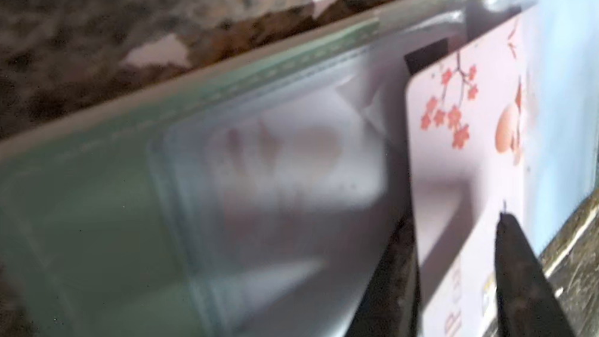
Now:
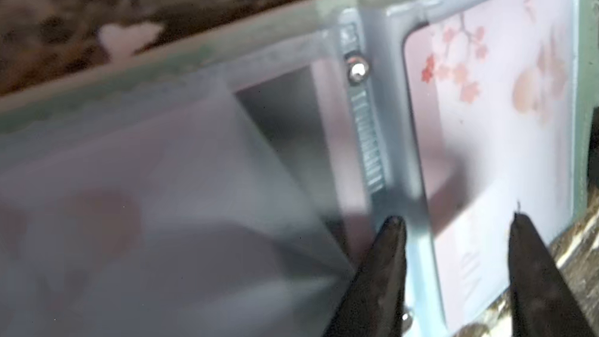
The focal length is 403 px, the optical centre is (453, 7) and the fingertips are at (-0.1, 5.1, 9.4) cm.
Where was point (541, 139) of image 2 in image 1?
[577, 118]
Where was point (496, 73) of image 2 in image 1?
[555, 57]
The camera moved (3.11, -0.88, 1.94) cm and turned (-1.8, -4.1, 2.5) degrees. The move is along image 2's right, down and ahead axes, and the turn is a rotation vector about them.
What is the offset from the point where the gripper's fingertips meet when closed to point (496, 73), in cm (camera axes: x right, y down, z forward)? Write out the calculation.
Same point in image 1: (555, 57)
Lens distortion: small
With the camera's turn undone = (555, 57) rotated by (1.8, 4.1, -2.5) degrees = (588, 40)
Disparity in x = 588 − 496 = 92 px
Pixels from centre = 588 − 453 = 135 px
Depth = (focal length × move right − pixels from centre × move ahead) ÷ disparity = (403 × 3.11 − 135 × 1.94) ÷ 92 = (1253.33 − 261.9) ÷ 92 = 991.43 ÷ 92 = 10.8 cm
Right of the camera ≈ 1.1 cm
Down from the camera ≈ 1.6 cm
From the fingertips = (right, down, depth) − fingertips = (1.1, 1.6, 10.8) − (-0.1, 5.1, 9.4) = (1.2, -3.5, 1.4) cm
Between the fingers? no
